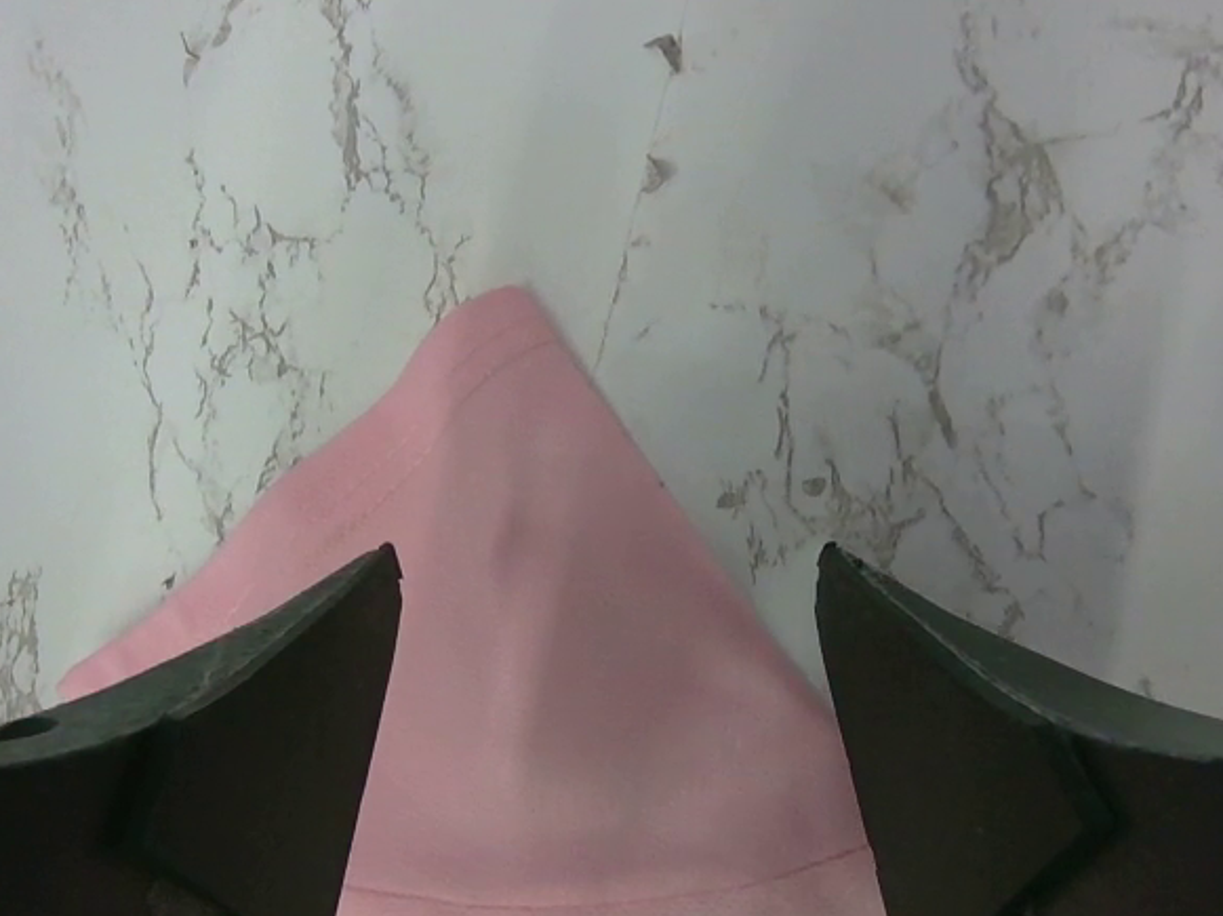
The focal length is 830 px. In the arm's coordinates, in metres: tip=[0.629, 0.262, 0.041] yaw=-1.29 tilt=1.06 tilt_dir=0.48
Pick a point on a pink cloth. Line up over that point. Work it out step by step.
Pink cloth: pixel (609, 782)
Going straight down, the gripper lands at: (635, 575)
Gap right in the picture ~ -0.007 m
Gap up in the picture ~ -0.041 m
Picture right, in the arm's axes = (cos(yaw), sin(yaw)) = (cos(-1.29), sin(-1.29)) = (0.277, -0.961)
Picture up, in the arm's axes = (-sin(yaw), cos(yaw)) = (0.961, 0.277)
Move = gap right * picture right + gap up * picture up = -0.007 * (0.277, -0.961) + (-0.041) * (0.961, 0.277) = (-0.041, -0.005) m
Goal = tip + move = (0.629, 0.262) + (-0.041, -0.005) = (0.588, 0.257) m
Length of the move = sqrt((-0.041)**2 + (-0.005)**2) = 0.041 m
Already lined up (within 0.02 m)? 0.041 >= 0.02, so no
